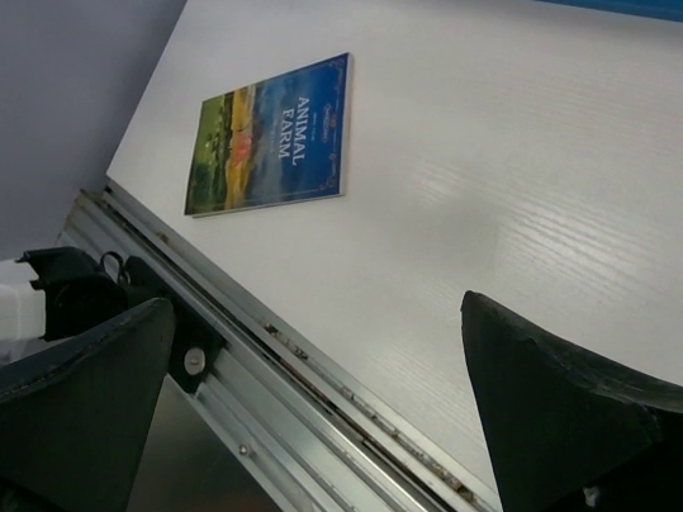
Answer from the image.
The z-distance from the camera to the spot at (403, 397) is 38.0 cm.
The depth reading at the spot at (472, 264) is 37.0 cm.
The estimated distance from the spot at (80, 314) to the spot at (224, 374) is 14.2 cm.
